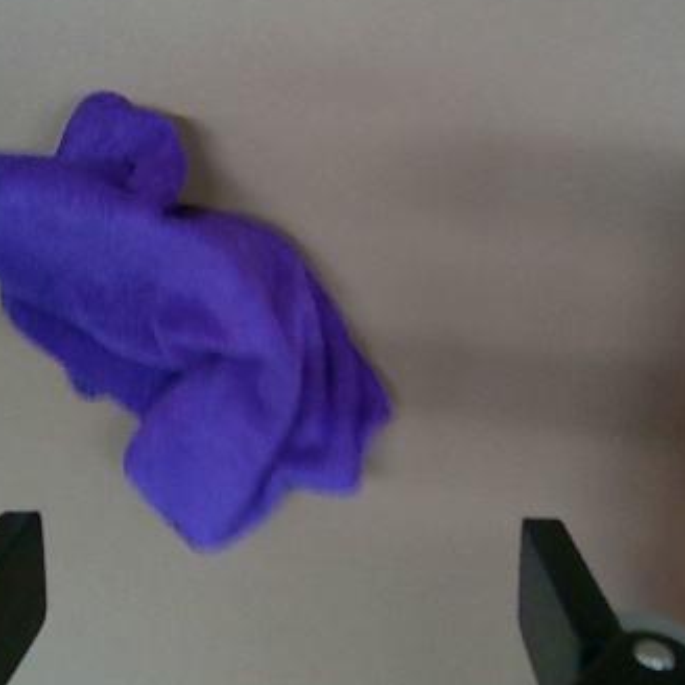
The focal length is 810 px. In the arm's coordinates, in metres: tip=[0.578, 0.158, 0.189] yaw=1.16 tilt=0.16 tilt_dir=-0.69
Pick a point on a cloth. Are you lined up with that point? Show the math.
Cloth: at (178, 310)
Where the gripper would land: (333, 259)
Gap right in the picture ≈ -0.059 m
Gap up in the picture ≈ -0.009 m
Picture right, in the arm's axes = (cos(yaw), sin(yaw)) = (cos(1.16), sin(1.16)) = (0.399, 0.917)
Picture up, in the arm's axes = (-sin(yaw), cos(yaw)) = (-0.917, 0.399)
Move = gap right × picture right + gap up × picture up = -0.059 × (0.399, 0.917) + (-0.009) × (-0.917, 0.399) = (-0.015, -0.058) m
New position = tip + move = (0.578, 0.158) + (-0.015, -0.058) = (0.563, 0.100) m
Distance to move = √((-0.015)² + (-0.058)²) = 0.060 m
Lined up (within 0.02 m)? 0.060 ≥ 0.02, so no
